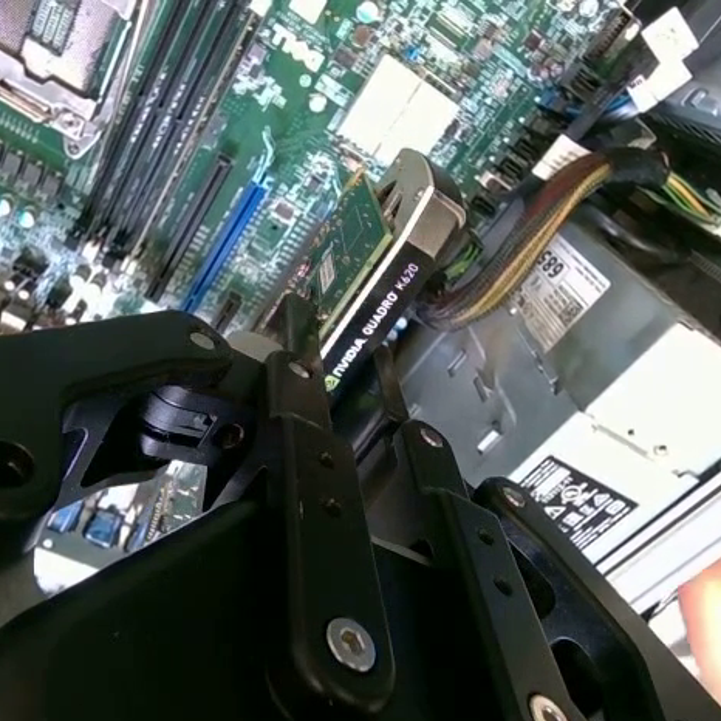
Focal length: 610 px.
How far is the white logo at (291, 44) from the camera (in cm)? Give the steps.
Real span ≈ 2.7 cm
Opposite edges: (273, 31), (322, 66)
Apparent span = √((322 - 273)² + (66 - 31)²) = 60 px
Depth = focal length · real span / apparent span = 610 · 2.7 / 60 = 27.4 cm
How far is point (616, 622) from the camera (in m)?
0.091
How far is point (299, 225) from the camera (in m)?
0.329
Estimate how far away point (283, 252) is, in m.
0.337
